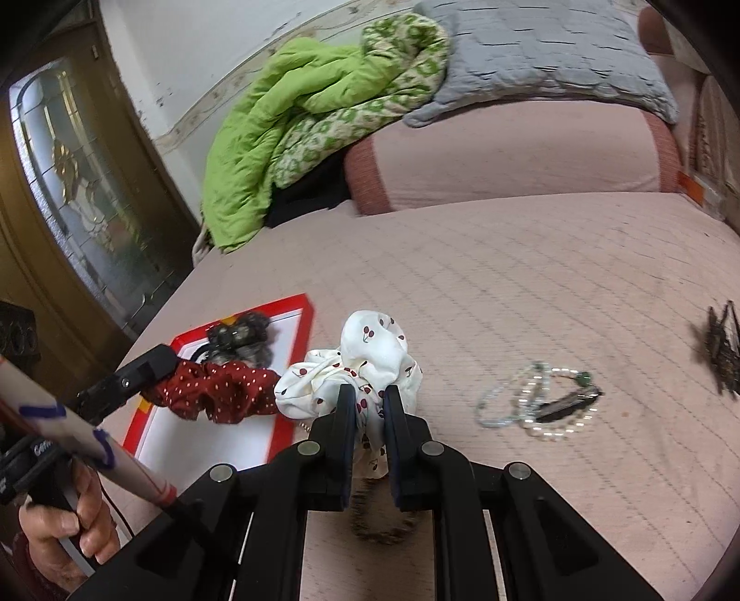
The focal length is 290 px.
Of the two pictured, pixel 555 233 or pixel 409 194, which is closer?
pixel 555 233

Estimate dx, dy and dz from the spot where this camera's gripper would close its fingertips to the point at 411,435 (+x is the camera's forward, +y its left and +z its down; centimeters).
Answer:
(-4.4, -1.4, 0.1)

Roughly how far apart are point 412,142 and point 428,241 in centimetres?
24.2

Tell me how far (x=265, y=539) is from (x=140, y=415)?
1.300 ft

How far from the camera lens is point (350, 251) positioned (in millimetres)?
464

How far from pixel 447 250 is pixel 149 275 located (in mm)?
1125

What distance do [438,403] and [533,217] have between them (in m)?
0.332

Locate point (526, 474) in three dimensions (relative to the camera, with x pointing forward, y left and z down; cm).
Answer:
(6.1, -4.5, 4.3)

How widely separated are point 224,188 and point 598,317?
0.796m

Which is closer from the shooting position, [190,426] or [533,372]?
[533,372]

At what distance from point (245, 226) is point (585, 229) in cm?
72.9

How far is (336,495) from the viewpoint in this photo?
64 mm

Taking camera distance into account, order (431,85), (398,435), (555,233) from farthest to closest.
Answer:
(431,85) > (555,233) > (398,435)

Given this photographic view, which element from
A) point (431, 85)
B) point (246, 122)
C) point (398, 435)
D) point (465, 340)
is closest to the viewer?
point (398, 435)

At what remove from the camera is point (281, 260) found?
1.756 ft

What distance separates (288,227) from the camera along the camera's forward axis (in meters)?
0.641

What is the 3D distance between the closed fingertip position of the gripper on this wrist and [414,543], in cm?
11.1

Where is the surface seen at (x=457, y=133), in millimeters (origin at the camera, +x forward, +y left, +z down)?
(434, -175, -349)

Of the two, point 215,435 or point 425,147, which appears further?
point 425,147

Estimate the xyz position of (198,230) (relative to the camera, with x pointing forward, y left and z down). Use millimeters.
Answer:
(1089, 756, -402)

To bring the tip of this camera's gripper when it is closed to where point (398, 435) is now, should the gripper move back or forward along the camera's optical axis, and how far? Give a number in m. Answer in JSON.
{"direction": "back", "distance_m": 0.045}

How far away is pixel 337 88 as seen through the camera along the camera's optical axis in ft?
1.535

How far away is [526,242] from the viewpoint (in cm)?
32.2

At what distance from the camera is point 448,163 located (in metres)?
0.469

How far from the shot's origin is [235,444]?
0.786 ft

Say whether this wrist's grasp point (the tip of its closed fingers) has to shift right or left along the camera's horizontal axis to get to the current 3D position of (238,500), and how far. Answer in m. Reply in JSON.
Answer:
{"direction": "left", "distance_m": 0.035}

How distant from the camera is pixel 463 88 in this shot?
367mm
